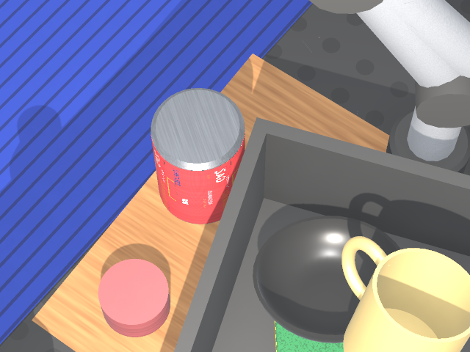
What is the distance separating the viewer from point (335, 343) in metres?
0.946

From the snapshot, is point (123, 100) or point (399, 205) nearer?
point (399, 205)

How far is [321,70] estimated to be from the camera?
1.092m

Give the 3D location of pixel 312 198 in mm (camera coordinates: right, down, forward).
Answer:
(65, 19, 1002)

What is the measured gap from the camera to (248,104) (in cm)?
107.6

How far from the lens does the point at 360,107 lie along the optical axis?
1074 millimetres

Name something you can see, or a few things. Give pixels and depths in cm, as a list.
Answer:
- bowl (314, 275): 97.2 cm
- can (197, 152): 93.0 cm

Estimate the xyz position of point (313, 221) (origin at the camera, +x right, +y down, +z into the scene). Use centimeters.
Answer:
(6.3, 3.7, 97.6)

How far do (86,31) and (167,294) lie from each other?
3.371 feet

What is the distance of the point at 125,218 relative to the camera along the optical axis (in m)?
1.027

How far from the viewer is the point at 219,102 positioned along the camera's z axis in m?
0.950

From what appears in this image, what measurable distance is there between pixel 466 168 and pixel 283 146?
198mm

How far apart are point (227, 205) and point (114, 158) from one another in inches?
36.89

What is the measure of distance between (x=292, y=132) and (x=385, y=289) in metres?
0.142

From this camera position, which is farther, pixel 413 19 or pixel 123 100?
pixel 123 100

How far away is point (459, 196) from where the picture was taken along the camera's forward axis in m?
0.920

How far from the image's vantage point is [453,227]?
96.9cm

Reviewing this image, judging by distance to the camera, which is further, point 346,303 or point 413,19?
point 346,303
